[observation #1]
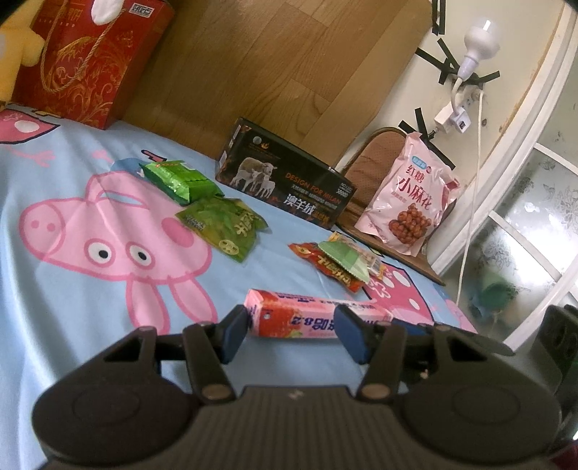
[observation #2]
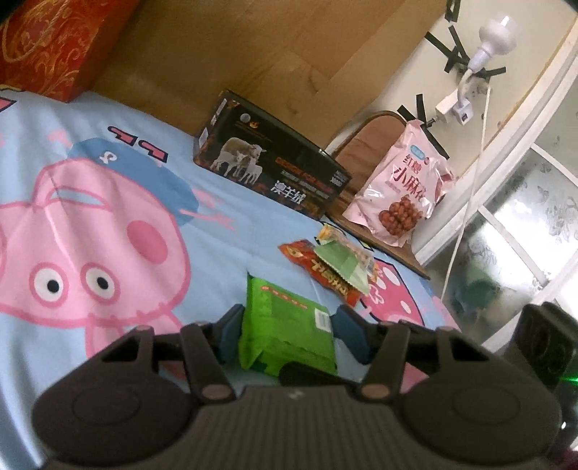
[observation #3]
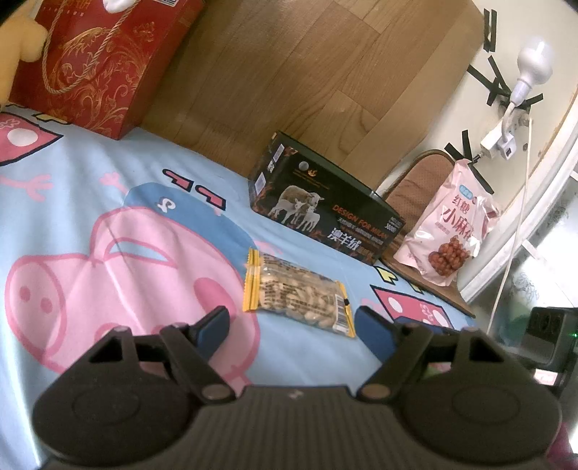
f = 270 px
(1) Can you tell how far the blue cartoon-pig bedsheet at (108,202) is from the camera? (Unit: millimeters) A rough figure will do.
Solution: 163 mm from the camera.
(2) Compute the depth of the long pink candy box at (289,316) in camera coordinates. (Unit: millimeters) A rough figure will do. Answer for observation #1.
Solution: About 154 mm from the camera.
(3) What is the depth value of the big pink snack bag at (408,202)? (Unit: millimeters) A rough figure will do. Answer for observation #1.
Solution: Looks like 491 mm.
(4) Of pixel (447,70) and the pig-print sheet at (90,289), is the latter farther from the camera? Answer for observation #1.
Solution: No
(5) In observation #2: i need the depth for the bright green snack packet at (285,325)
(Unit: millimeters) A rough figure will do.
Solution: 150 mm from the camera.
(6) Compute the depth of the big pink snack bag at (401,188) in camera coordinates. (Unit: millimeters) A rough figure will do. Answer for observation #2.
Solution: 456 mm or so.
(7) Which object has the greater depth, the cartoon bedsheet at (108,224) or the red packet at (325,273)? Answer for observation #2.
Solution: The red packet sits farther back.
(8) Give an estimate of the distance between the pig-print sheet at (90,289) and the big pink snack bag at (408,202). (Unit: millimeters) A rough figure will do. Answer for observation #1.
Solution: They're about 515 mm apart.
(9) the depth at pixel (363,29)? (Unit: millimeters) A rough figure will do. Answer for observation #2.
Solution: Around 308 mm.
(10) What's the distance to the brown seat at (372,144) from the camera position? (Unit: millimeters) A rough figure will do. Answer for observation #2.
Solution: 474 mm or so.
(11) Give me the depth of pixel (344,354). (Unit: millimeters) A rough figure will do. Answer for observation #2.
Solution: The depth is 195 mm.
